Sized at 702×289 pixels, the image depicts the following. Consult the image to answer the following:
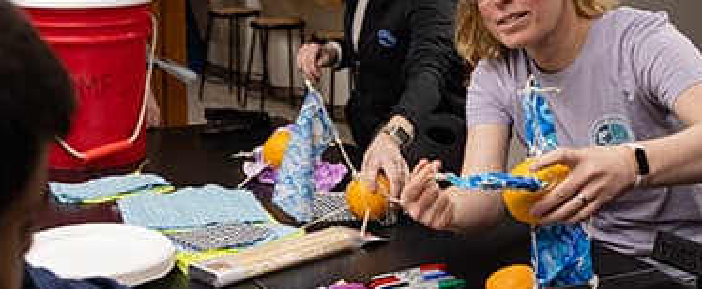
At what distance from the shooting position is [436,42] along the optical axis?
247 cm

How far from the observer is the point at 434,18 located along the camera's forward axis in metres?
2.51

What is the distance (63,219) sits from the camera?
183 cm

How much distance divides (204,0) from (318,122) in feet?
18.5

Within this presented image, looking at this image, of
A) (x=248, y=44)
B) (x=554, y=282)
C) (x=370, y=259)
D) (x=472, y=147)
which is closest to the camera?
(x=554, y=282)

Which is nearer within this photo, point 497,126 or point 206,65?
point 497,126

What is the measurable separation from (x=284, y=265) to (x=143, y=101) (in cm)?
72

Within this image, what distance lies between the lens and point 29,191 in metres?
0.65

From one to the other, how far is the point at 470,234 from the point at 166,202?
1.92 ft

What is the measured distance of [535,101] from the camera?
153 centimetres

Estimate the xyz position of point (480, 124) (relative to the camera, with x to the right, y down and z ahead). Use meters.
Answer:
(0.26, -0.04, 2.02)

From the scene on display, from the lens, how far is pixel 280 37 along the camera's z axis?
671cm

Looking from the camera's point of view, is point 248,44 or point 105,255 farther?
point 248,44

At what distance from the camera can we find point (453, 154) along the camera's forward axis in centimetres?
241

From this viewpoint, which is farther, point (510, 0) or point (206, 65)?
point (206, 65)

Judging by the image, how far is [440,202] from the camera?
66.1 inches

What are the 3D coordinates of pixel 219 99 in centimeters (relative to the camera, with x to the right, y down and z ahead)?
(-92, -31, 678)

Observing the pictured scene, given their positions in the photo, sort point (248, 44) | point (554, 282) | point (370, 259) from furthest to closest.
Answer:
point (248, 44)
point (370, 259)
point (554, 282)

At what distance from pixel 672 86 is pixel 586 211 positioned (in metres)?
0.49

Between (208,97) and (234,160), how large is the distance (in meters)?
4.60

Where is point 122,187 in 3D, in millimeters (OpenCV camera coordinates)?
(-479, 91, 2022)

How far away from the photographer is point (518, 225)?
1902 mm

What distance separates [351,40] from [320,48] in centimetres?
16
